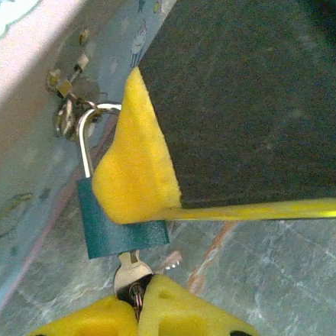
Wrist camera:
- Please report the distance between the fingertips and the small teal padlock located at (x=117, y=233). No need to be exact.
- ~2 centimetres.
